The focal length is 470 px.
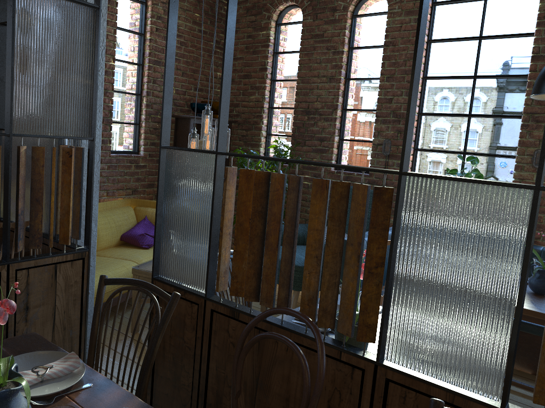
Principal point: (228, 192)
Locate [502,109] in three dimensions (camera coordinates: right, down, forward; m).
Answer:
(2.39, -0.72, 4.08)

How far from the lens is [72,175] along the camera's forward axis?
2372mm

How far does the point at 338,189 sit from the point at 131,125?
377cm

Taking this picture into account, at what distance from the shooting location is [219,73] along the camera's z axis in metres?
5.72

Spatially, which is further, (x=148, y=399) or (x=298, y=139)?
(x=298, y=139)

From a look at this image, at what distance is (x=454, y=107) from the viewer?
4.33 m

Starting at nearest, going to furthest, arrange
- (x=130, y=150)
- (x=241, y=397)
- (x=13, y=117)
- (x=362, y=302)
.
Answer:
(x=362, y=302) < (x=241, y=397) < (x=13, y=117) < (x=130, y=150)

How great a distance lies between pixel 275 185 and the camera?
5.54ft

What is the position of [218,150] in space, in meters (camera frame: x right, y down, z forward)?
(-0.04, -0.16, 1.84)

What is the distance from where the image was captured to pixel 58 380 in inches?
55.2

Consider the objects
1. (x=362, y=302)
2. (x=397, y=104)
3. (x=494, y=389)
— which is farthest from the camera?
(x=397, y=104)

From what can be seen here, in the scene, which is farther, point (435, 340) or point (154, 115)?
point (154, 115)

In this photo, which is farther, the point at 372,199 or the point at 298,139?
the point at 298,139

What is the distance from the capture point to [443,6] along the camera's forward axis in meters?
4.36

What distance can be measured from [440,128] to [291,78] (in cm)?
169

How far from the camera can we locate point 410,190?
140 cm

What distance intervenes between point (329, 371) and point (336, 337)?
5.3 inches

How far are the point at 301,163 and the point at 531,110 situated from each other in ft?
10.0

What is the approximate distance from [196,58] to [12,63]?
3.50m

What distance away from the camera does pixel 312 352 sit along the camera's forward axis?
161 centimetres

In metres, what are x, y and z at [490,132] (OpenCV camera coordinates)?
(2.32, -0.53, 4.15)

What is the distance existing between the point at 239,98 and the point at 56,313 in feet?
12.3

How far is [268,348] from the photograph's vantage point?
173cm
